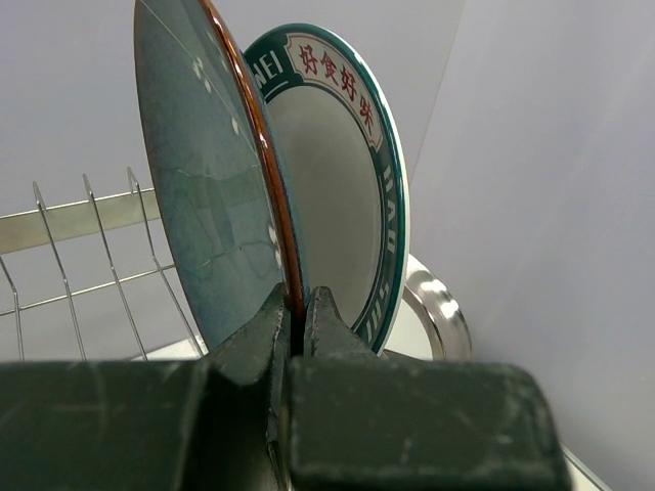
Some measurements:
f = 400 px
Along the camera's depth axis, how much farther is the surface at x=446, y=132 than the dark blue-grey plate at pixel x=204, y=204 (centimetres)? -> About 44.9 cm.
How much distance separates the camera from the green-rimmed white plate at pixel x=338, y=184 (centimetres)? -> Around 19.5 cm.
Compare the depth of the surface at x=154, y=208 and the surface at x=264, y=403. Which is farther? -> The more distant is the surface at x=154, y=208.
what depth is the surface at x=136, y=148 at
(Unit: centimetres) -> It's 41.8 cm away.
